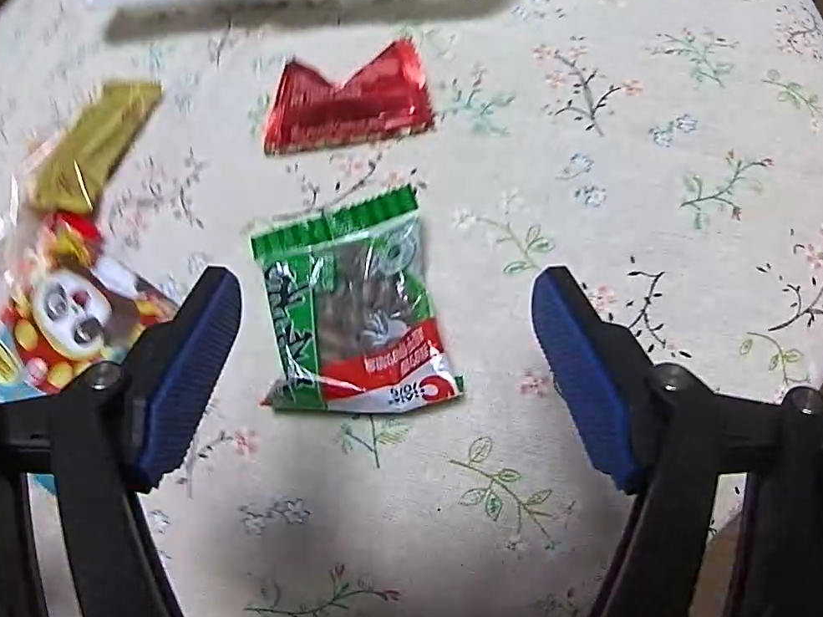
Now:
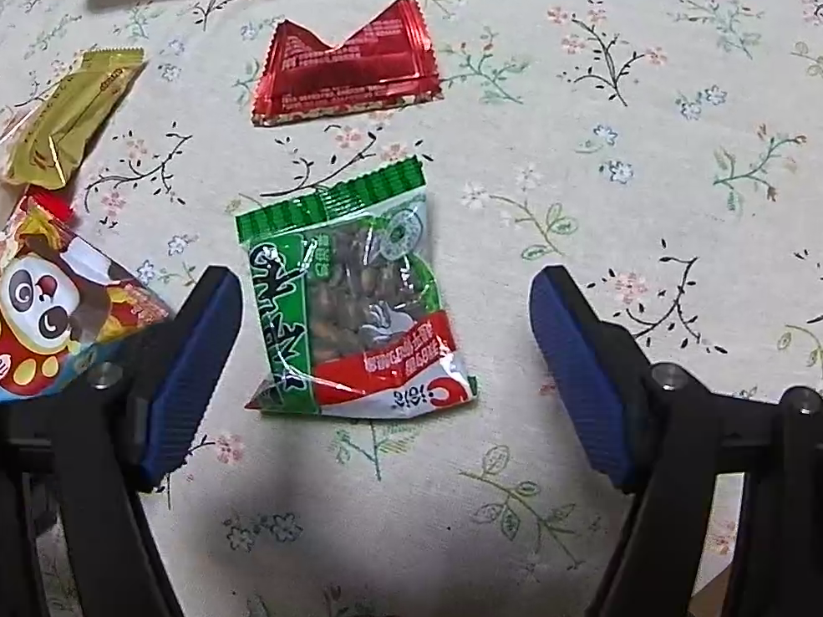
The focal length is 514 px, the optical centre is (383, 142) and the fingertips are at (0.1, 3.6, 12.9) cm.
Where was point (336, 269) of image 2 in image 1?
[340, 283]
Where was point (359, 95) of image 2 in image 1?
[361, 128]
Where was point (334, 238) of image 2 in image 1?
[338, 255]
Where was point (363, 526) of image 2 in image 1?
[364, 509]
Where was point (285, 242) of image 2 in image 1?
[295, 260]
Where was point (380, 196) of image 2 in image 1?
[379, 219]
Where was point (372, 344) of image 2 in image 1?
[371, 348]
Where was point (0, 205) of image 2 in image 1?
[27, 225]
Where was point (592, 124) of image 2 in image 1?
[570, 153]
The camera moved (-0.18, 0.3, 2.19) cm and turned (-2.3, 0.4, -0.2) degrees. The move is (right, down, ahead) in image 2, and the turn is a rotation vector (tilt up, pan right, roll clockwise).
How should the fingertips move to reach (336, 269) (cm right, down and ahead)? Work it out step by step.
Same point in image 1: (340, 283)
Lens distortion: small
Corrected for the turn = (340, 283) rotated by (2.3, -0.4, 0.2) degrees = (336, 261)
Shift in y = 261 - 269 = -8 px, too small to triangulate
Estimated depth ≈ 14.4 cm
Right of the camera = (x - centre x) × depth / focal length = (336 - 383) × 14.4 / 514 = -1.3 cm
Down from the camera = (y - centre y) × depth / focal length = (269 - 142) × 14.4 / 514 = 3.6 cm
From the fingertips = (right, down, depth) - fingertips = (-1.3, 3.6, 14.4) - (0.1, 3.6, 12.9) = (-1.4, 0.0, 1.5) cm
Would closing now pinch that exact spot? maybe
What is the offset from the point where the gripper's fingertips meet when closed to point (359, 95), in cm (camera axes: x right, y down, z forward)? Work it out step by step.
Same point in image 1: (361, 128)
Lens distortion: small
Corrected for the turn = (361, 128) rotated by (2.3, -0.4, 0.2) degrees = (357, 107)
Shift in y = 107 - 95 = 12 px
Pixels from centre = 107 - 142 = -35 px
Depth = (focal length × move down - pixels from centre × move ahead) / shift = (514 × 0.3 - (-35) × 2.19) / 12 = (154.2 - (-76.65)) / 12 = 230.85 / 12 = 19.2 cm
Right of the camera = (x - centre x) × depth / focal length = (359 - 383) × 19.2 / 514 = -0.9 cm
Down from the camera = (y - centre y) × depth / focal length = (95 - 142) × 19.2 / 514 = -1.8 cm
From the fingertips = (right, down, depth) - fingertips = (-0.9, -1.8, 19.2) - (0.1, 3.6, 12.9) = (-1.0, -5.4, 6.3) cm
Would closing now pinch that exact spot? no
